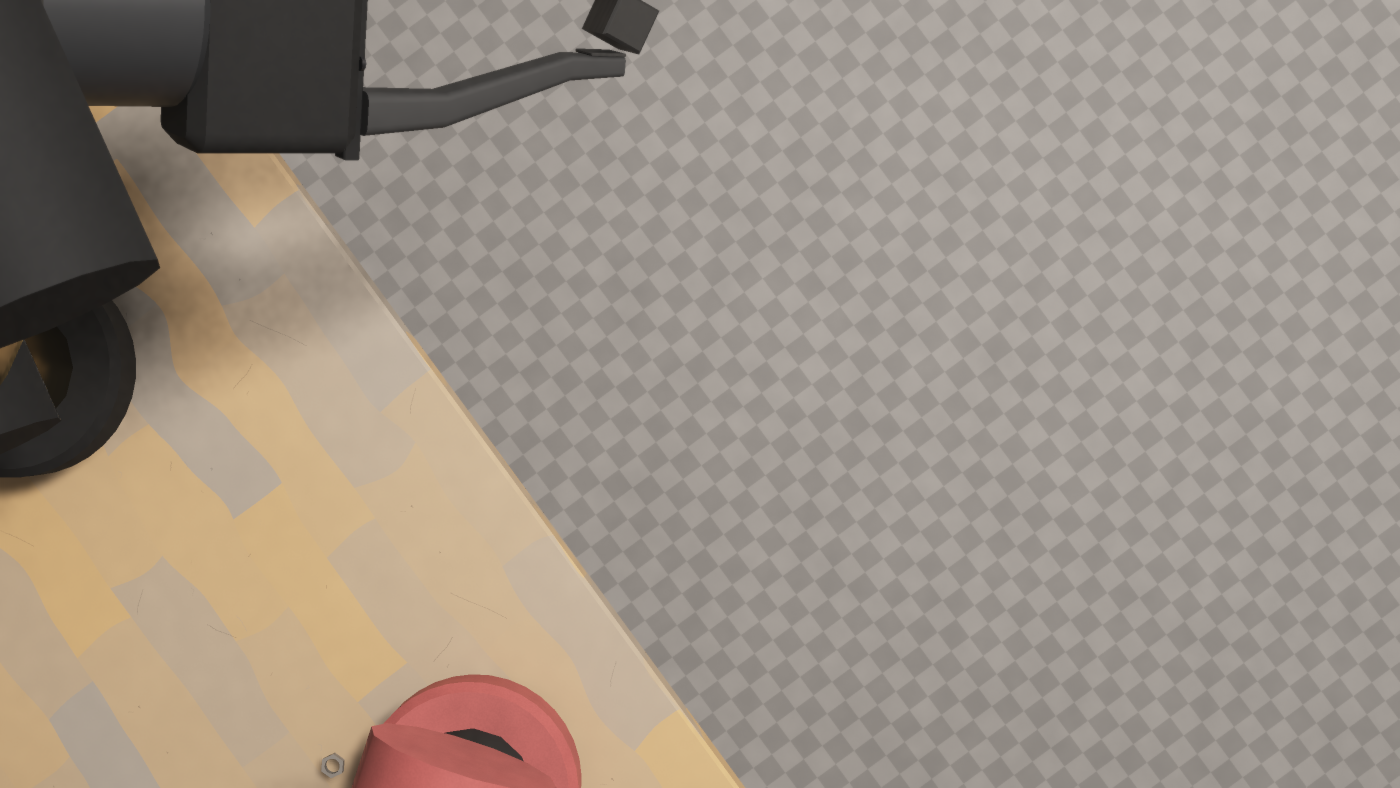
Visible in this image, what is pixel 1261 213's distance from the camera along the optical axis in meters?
1.85

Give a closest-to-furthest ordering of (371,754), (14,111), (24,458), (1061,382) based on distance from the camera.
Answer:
(14,111), (371,754), (24,458), (1061,382)

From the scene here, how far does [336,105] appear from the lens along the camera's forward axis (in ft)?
2.48

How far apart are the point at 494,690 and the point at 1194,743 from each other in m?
1.00

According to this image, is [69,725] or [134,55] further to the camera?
[69,725]

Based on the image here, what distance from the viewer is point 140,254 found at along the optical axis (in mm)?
621

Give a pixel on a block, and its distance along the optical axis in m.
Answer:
(621, 23), 0.816 m

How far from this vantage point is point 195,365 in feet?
3.38

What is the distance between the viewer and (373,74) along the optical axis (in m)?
1.85

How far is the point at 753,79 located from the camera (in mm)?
1854

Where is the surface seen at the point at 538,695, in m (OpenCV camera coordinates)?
(-0.074, 0.138, 1.026)

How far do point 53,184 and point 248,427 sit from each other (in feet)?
1.43

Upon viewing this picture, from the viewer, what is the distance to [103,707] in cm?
103.0

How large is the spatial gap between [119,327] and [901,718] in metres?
0.99

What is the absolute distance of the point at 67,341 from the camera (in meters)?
0.99

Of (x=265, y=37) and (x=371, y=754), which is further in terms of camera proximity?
(x=371, y=754)

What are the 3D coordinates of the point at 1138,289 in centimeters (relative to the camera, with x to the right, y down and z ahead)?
(36.4, -8.7, 185.4)

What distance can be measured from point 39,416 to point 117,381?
11.8 centimetres
